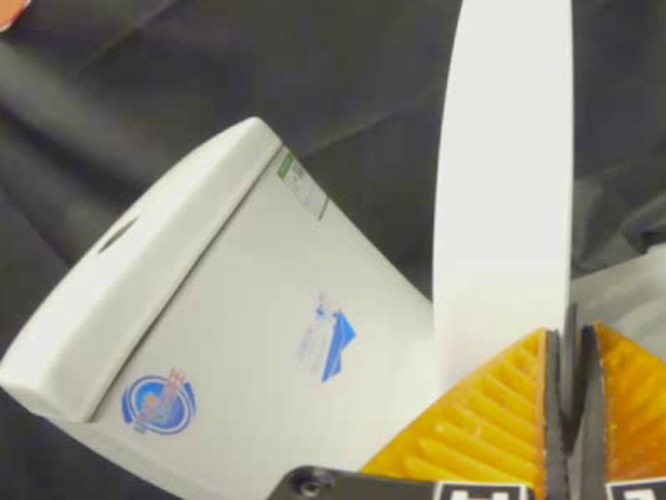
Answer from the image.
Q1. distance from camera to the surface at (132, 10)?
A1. About 85.1 centimeters.

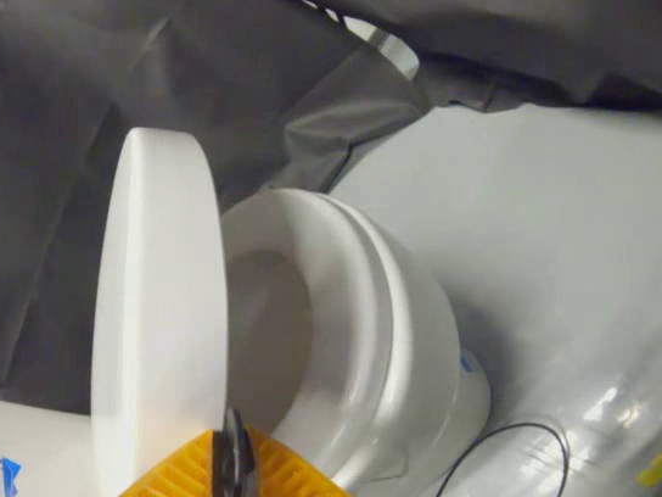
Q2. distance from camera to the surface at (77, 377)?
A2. About 91.7 centimeters.

